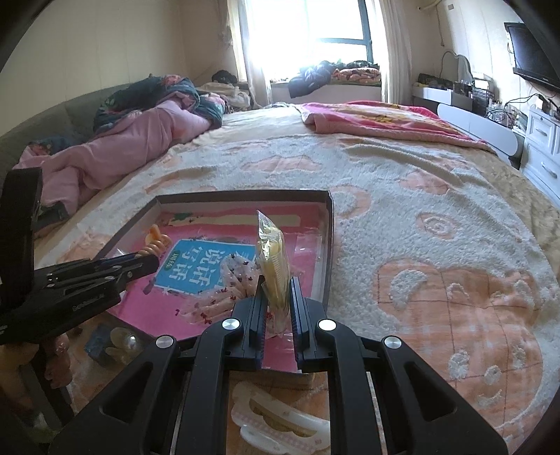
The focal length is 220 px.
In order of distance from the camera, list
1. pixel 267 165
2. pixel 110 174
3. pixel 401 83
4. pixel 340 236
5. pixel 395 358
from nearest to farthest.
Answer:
pixel 395 358
pixel 340 236
pixel 267 165
pixel 110 174
pixel 401 83

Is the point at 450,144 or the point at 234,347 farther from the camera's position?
the point at 450,144

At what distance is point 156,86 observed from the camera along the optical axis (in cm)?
93.8

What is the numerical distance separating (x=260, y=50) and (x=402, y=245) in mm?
2676

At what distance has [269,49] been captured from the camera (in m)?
2.12

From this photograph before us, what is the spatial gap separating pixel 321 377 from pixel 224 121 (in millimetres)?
1383

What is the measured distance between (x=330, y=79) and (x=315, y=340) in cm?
284.3

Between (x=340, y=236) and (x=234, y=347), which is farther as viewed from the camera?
(x=340, y=236)

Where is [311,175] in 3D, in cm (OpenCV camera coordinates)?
(6.5, -10.4, 40.3)

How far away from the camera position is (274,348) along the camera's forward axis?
0.16 metres

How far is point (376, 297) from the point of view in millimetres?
178

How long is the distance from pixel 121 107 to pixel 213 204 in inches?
45.34

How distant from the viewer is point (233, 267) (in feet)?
0.66

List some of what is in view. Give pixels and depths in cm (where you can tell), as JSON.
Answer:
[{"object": "white hair clip", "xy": [280, 420]}, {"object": "small blue box", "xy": [100, 345]}, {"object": "clear bauble", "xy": [124, 341]}, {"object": "yellow hair clip", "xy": [273, 259], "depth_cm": 10.9}]

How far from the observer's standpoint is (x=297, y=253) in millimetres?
242

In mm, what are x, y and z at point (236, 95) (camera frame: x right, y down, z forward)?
(-422, -1391, 1882)

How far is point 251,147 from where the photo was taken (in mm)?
598

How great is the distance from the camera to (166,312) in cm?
19.1
